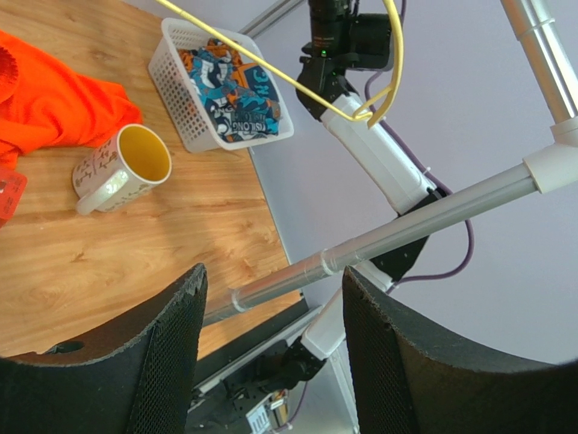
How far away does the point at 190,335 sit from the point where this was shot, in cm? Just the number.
11.4
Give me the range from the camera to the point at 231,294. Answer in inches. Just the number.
14.7
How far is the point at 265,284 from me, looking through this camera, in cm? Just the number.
35.0
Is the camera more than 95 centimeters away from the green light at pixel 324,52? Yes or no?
No.
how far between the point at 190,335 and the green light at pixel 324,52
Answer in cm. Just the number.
49.2
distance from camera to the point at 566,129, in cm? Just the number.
23.4
